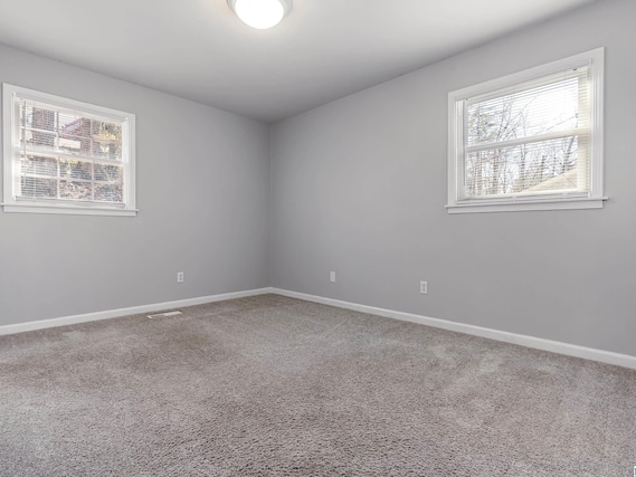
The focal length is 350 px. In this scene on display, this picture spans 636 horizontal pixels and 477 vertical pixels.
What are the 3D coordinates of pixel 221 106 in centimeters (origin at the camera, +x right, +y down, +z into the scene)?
(-123, -168, 442)

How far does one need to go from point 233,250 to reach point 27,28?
2.96 meters

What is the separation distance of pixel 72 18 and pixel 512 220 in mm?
3747

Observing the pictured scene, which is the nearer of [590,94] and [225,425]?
[225,425]

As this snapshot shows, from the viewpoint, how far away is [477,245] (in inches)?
122

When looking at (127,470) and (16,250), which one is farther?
(16,250)

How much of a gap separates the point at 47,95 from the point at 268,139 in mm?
2682

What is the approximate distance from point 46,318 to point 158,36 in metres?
2.70

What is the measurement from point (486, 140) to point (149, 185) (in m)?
3.45

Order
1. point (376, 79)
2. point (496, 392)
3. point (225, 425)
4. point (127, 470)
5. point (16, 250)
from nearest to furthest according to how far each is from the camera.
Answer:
point (127, 470) → point (225, 425) → point (496, 392) → point (16, 250) → point (376, 79)

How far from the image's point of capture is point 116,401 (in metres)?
1.79

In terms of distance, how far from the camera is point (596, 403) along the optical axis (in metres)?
1.89

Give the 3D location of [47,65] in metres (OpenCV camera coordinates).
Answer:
(-2.50, -1.60, 3.14)

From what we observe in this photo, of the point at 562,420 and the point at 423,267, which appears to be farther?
the point at 423,267

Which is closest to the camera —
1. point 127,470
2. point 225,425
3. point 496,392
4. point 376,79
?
point 127,470

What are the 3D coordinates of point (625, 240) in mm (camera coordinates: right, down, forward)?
(2056, 15, 2428)

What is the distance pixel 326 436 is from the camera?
1.53 m

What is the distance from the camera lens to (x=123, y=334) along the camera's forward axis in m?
2.98

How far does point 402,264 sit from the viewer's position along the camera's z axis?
364 centimetres

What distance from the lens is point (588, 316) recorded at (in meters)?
2.57

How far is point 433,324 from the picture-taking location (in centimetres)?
339

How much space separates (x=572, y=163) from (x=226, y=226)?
3.69m

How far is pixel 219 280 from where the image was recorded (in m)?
4.56
